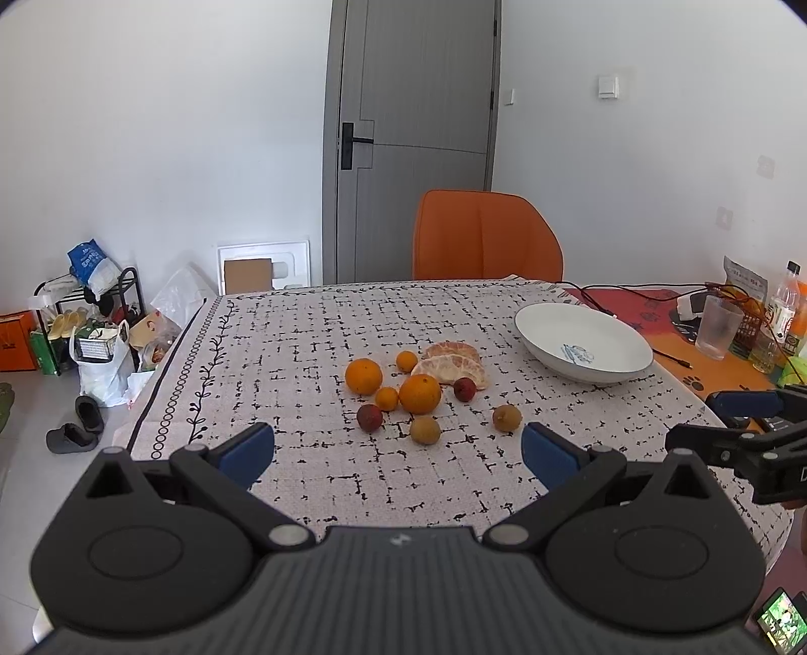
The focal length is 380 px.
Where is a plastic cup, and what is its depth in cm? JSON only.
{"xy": [721, 319], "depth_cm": 48.4}
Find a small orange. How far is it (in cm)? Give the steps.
Position in the image: (418, 394)
Edges: (399, 394), (441, 394)
Size in the image = 441 - 399 = 42 px
True size ~ 4.1 cm
Distance from the camera = focal length * true size / size in the image = 380 * 4.1 / 42 = 37.1 cm
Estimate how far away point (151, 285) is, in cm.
162.8
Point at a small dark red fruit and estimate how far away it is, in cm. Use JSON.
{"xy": [463, 387], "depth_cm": 38.6}
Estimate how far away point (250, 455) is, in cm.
11.2
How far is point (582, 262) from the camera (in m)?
1.287
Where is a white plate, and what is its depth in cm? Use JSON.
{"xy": [584, 344], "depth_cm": 50.9}
